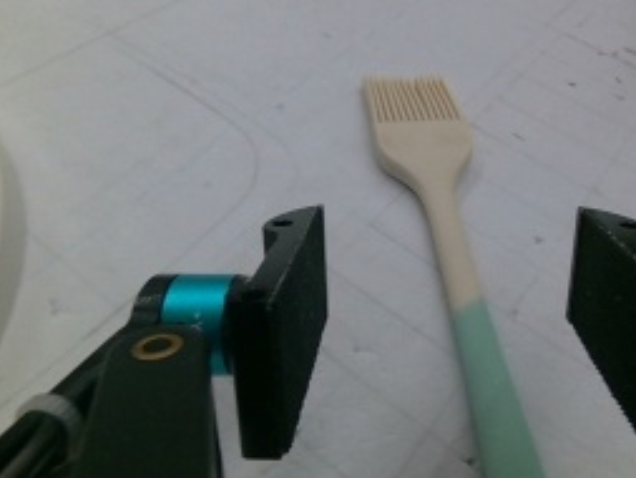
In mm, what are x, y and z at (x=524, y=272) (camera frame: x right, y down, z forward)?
(60, 10, 151)

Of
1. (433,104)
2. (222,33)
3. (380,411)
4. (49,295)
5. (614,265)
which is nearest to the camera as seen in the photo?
(614,265)

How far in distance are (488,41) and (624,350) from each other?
0.575 feet

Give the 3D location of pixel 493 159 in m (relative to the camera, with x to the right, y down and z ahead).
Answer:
(0.060, -0.027, 0.179)

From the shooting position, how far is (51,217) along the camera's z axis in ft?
0.54

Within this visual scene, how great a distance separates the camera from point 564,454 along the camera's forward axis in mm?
121

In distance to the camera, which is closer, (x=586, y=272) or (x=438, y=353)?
(x=586, y=272)

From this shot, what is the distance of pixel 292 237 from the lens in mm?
93

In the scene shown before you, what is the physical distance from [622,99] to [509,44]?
0.171 ft

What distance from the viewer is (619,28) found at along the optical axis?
229 mm

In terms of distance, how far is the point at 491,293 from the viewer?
14.8 centimetres

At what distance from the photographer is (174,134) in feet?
0.61

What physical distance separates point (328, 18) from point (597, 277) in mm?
177

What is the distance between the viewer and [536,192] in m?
0.17

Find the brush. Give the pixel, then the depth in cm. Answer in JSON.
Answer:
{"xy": [456, 288], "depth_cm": 14.5}

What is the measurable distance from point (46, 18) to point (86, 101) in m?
0.06

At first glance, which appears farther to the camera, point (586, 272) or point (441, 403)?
point (441, 403)

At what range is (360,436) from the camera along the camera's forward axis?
126 millimetres
